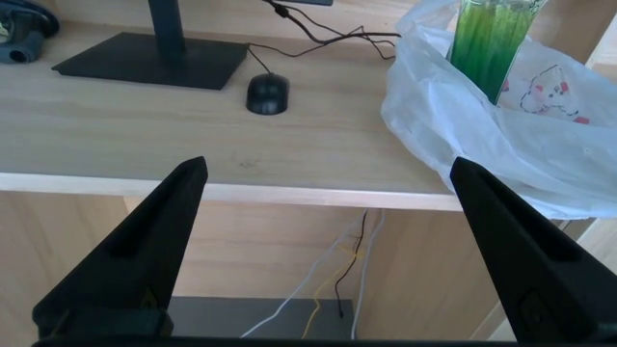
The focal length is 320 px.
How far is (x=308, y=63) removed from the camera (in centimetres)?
53.7

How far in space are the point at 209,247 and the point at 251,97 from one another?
721 millimetres

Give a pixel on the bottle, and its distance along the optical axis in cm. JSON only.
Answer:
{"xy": [492, 39], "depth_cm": 27.4}

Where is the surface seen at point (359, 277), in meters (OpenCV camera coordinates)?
(0.168, 0.336, 1.046)

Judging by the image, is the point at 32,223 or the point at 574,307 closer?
the point at 574,307

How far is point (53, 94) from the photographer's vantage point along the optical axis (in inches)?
14.45

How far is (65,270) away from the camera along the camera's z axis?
67.0 centimetres

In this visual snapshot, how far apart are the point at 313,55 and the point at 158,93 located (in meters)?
0.294

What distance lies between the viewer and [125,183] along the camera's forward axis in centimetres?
25.7

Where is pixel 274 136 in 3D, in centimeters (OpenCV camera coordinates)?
(-3.7, -4.4, 33.4)

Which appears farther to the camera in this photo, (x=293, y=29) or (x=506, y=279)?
(x=293, y=29)

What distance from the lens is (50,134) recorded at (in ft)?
0.988

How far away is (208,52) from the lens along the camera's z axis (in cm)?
49.9

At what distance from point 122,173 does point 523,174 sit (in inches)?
12.59

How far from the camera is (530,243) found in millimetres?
84

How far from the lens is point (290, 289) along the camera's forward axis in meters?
1.121

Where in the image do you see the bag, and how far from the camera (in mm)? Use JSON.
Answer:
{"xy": [501, 125], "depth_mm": 241}

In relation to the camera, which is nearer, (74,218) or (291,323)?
(74,218)

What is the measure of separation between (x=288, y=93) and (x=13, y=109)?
1.016ft
